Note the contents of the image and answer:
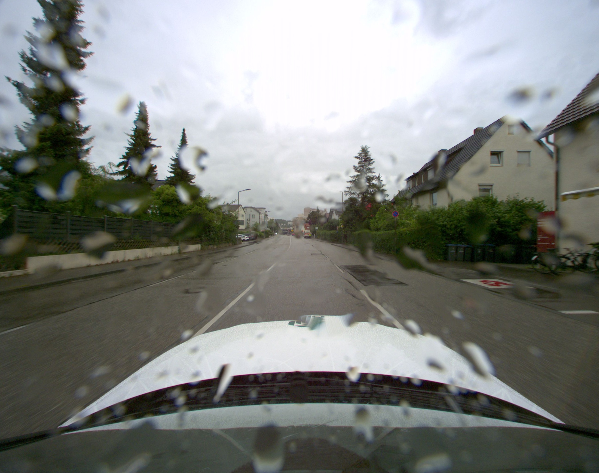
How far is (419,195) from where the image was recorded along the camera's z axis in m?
22.5

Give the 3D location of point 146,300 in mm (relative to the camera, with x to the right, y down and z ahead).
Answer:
(-3899, 1586, 5552)

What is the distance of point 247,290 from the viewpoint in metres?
6.38

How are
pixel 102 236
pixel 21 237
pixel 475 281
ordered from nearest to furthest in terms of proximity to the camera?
pixel 475 281
pixel 21 237
pixel 102 236

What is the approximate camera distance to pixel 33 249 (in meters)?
8.44

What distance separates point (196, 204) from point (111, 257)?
35.7 feet

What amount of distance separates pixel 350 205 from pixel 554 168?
22.0 meters

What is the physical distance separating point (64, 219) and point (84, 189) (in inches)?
282

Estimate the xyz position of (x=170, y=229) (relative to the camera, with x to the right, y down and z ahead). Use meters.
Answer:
(-10.81, -0.46, 18.14)

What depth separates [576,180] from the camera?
370 inches

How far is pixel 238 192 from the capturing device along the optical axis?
115ft

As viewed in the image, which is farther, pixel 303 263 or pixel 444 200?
pixel 444 200

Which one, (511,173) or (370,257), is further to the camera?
(511,173)

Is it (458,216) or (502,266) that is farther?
(458,216)

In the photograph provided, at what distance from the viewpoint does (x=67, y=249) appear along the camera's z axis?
970 centimetres

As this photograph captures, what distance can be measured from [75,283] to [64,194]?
741 centimetres

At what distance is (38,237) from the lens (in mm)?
9279

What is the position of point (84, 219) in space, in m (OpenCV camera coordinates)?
(-11.05, -0.80, 11.30)

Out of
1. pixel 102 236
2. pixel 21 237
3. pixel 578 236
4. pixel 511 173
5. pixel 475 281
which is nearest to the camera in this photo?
pixel 475 281

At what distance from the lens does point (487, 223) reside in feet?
40.3

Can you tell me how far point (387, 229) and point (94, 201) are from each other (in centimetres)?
2206

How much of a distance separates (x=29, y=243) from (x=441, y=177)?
81.3ft

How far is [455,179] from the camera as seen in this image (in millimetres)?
17346
